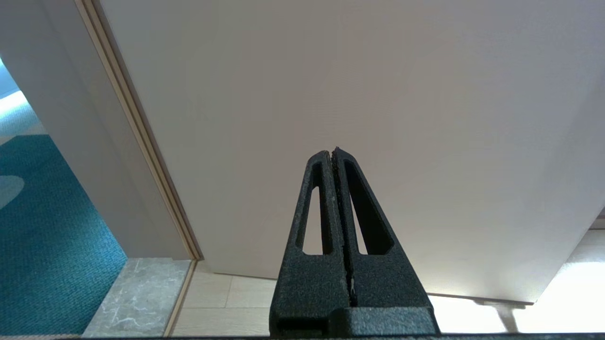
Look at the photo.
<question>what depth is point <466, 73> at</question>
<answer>about 19.9 inches</answer>
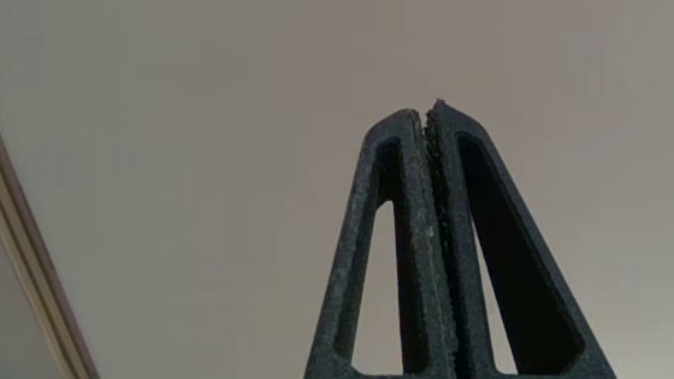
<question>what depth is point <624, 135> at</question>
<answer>about 24.1 inches</answer>
